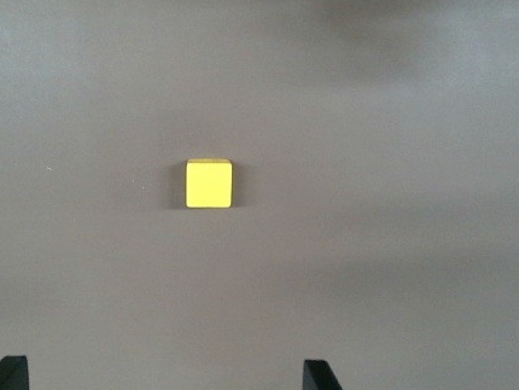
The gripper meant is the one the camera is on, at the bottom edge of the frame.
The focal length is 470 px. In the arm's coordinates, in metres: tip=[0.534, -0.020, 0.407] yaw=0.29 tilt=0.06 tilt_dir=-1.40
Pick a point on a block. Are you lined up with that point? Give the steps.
Block: pixel (209, 182)
Where the gripper would land: (190, 199)
Offset right in the picture ≈ 0.021 m
Offset up in the picture ≈ 0.019 m
Picture right, in the arm's axes = (cos(yaw), sin(yaw)) = (cos(0.29), sin(0.29)) = (0.958, 0.286)
Picture up, in the arm's axes = (-sin(yaw), cos(yaw)) = (-0.286, 0.958)
Move = offset right × picture right + offset up × picture up = 0.021 × (0.958, 0.286) + 0.019 × (-0.286, 0.958) = (0.015, 0.024) m
Target = tip + move = (0.534, -0.020) + (0.015, 0.024) = (0.549, 0.004) m
Length of the move = √(0.015² + 0.024²) = 0.028 m
Lined up (within 0.02 m)? 0.028 ≥ 0.02, so no
